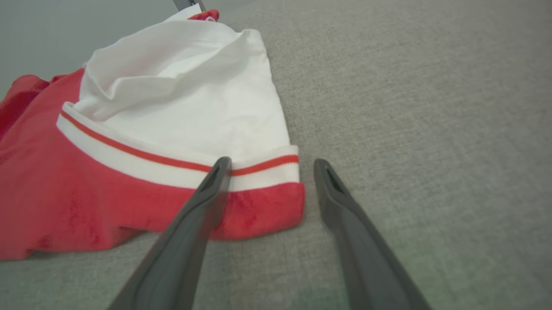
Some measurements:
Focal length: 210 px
Operator: Between the surface at (294, 100) and the surface at (341, 174), which is further from where the shot was taken?
Robot: The surface at (294, 100) is further.
Operator: Along the viewing direction, how far away is the surface at (342, 174) in inches?
Robot: Depth: 3.9 inches.
Operator: Ranking the surface at (121, 198) and the surface at (351, 43) by distance from the camera, which comes out farther?
Robot: the surface at (351, 43)
Operator: what depth is the surface at (454, 83) at
Report lengths in inches.
Robot: 4.4 inches, roughly.
Operator: Let me know the depth of the surface at (497, 35). Report lengths in inches.
Robot: About 5.1 inches from the camera.
Operator: Length of the straight line joining the surface at (351, 43) and the surface at (454, 83) in inches?
Robot: Estimated: 2.8 inches.
Operator: Estimate the distance that separates the surface at (294, 100) and the surface at (342, 174). Report lengths in inches.
Robot: Close to 2.2 inches.
Operator: Between the surface at (121, 198) and the surface at (497, 35), what's the distance in inches?
Robot: Roughly 9.9 inches in a straight line.
